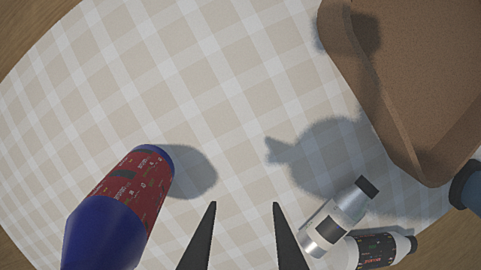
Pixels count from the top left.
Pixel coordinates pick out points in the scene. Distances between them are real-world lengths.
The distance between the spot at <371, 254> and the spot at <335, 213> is 91mm.
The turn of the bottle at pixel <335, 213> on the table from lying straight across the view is 52 degrees.
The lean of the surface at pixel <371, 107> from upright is 0 degrees.
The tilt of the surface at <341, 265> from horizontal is 90 degrees.
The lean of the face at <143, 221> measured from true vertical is 1 degree.
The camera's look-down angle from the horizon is 73 degrees.
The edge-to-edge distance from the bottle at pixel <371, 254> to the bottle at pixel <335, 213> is 14mm.
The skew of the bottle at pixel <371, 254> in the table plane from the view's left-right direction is 5 degrees.
